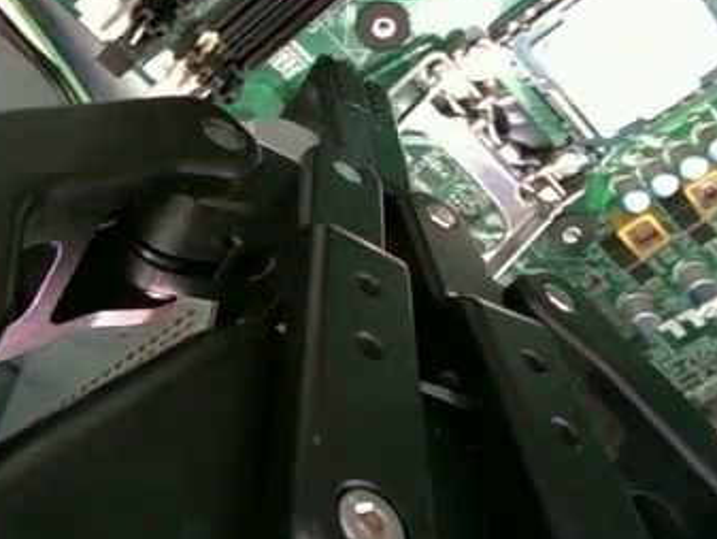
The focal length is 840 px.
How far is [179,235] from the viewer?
109 millimetres

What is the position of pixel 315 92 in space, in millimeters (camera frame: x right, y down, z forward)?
(-8, -32, 149)

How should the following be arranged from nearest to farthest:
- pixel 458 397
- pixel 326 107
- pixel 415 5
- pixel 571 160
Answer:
pixel 458 397
pixel 326 107
pixel 415 5
pixel 571 160

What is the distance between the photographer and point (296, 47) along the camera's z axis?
0.186m

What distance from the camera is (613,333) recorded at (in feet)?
0.407

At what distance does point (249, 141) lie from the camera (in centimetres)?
11.5

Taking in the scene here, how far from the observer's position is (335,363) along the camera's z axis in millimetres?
80

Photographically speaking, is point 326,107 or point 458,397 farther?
point 326,107

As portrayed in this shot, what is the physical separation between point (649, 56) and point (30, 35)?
135 millimetres

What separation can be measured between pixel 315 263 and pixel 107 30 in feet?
0.291

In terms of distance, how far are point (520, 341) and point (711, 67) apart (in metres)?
0.117

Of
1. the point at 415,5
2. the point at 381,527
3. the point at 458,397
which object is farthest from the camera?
the point at 415,5

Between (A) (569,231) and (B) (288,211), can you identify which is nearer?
(B) (288,211)

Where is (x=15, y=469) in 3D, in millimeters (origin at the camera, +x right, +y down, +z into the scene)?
(-25, 15, 62)

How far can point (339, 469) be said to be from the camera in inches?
2.74

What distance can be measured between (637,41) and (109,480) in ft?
0.507

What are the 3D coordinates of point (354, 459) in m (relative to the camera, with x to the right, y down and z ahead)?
(-0.001, 0.015, 0.071)

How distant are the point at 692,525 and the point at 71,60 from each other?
15.4 centimetres

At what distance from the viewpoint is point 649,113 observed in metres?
0.194

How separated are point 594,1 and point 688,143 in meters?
0.047

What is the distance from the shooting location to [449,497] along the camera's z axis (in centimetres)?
8.4

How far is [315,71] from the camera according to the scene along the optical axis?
0.513 ft

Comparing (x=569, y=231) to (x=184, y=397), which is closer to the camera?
(x=184, y=397)
